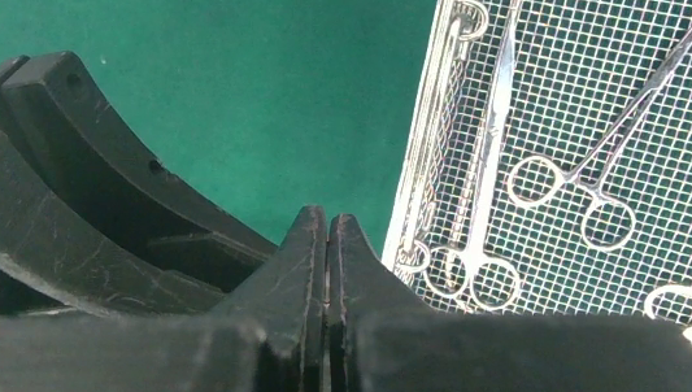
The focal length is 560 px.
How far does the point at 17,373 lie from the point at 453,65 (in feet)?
0.74

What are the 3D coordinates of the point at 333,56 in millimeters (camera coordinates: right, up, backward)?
(-8, 81, -322)

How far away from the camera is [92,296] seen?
0.391 ft

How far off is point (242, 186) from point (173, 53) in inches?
3.86

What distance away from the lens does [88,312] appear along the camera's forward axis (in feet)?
0.39

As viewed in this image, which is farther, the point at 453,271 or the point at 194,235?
the point at 453,271

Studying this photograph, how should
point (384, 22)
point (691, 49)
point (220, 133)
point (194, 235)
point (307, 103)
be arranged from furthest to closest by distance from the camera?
1. point (220, 133)
2. point (307, 103)
3. point (384, 22)
4. point (691, 49)
5. point (194, 235)

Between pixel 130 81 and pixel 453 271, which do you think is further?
pixel 130 81

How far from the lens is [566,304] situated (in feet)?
1.00

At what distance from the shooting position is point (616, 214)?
0.934ft

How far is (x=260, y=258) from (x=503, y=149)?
0.18 metres

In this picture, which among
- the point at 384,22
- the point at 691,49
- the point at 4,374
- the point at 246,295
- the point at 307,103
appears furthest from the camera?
the point at 307,103

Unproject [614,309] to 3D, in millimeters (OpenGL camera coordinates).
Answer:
(141, -59, -299)

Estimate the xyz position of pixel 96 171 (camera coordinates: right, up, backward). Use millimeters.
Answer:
(-64, 6, -143)

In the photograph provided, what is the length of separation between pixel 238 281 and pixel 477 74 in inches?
7.38

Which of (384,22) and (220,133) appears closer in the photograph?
(384,22)

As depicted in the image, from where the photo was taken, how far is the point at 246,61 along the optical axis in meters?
0.34

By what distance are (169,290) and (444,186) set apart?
0.21 m

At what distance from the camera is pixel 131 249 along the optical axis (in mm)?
155

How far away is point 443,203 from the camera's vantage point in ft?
1.04

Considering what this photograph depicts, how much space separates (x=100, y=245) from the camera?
0.413 feet

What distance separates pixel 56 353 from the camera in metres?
0.03

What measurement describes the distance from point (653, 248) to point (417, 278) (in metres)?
0.12
